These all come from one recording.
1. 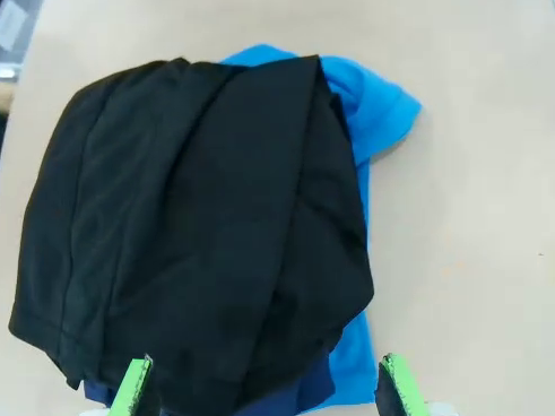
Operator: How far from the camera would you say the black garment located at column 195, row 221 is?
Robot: Its depth is about 0.204 m.
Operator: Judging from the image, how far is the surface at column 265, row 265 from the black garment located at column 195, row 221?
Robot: I'd say 0.041 m.
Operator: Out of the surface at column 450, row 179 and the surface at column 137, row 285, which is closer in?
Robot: The surface at column 137, row 285 is in front.
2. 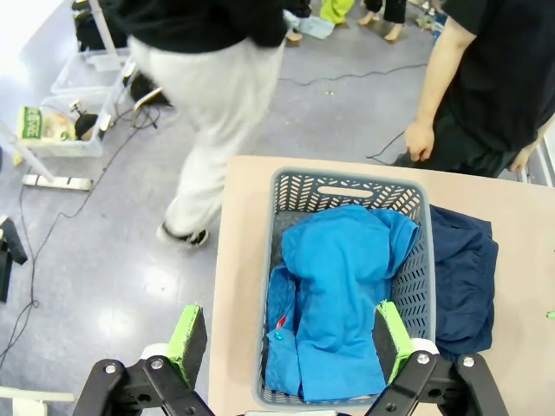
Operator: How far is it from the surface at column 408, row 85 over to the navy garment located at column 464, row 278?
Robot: Roughly 1.769 m in a straight line.
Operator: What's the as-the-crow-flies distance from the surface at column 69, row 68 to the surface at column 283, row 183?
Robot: I get 2.052 m.
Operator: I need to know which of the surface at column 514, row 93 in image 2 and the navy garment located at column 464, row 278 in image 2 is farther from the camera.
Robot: That's the surface at column 514, row 93 in image 2.
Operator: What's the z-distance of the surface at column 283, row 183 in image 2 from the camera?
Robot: Maybe 0.442 m.
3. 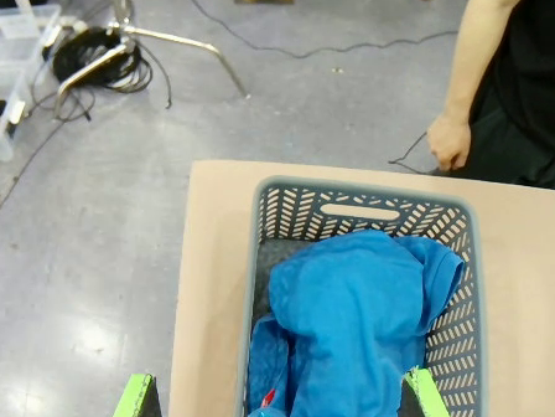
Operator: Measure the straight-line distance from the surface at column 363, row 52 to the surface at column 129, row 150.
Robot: About 1.074 m, straight-line.
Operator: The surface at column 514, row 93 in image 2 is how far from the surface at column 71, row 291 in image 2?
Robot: Best guess: 1.755 m.
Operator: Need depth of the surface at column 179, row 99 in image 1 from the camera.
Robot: Estimated at 0.214 m.
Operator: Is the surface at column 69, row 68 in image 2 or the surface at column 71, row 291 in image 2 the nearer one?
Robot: The surface at column 71, row 291 in image 2.
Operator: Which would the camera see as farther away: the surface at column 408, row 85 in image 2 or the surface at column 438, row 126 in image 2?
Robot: The surface at column 408, row 85 in image 2 lies farther out.
